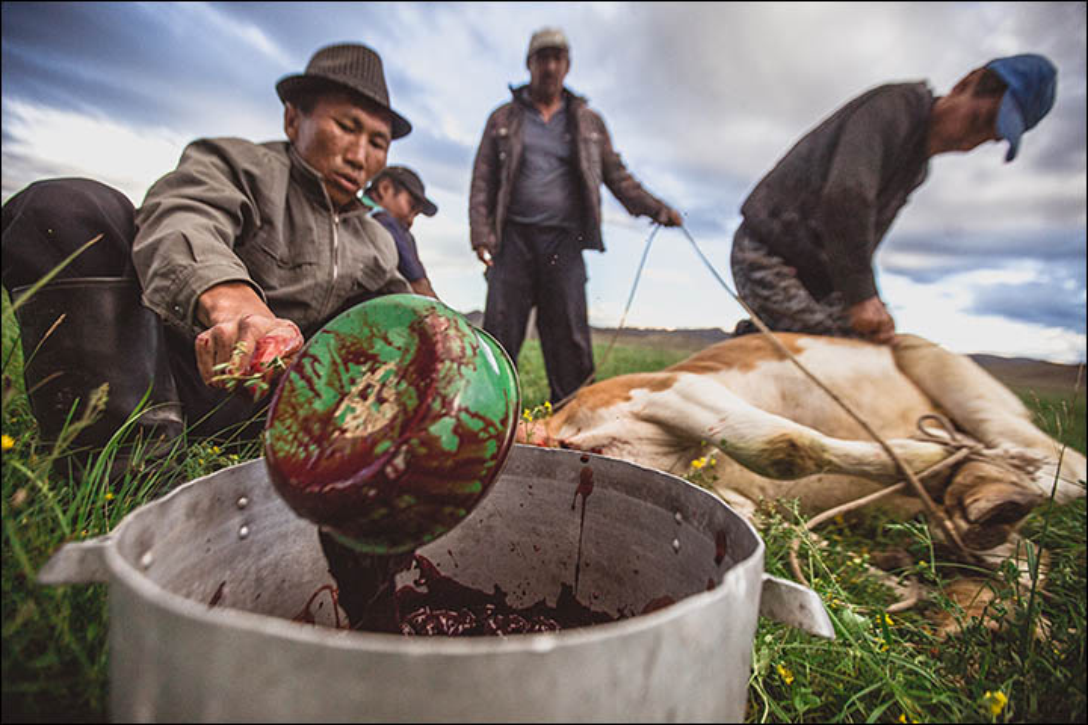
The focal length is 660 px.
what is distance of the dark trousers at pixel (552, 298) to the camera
260.9 centimetres
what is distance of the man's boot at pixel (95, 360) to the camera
118.6 centimetres
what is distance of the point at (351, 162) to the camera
154.3 centimetres
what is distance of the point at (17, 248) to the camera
118.9 centimetres
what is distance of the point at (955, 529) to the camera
154.9 centimetres
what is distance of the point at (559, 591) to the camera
106.2 centimetres
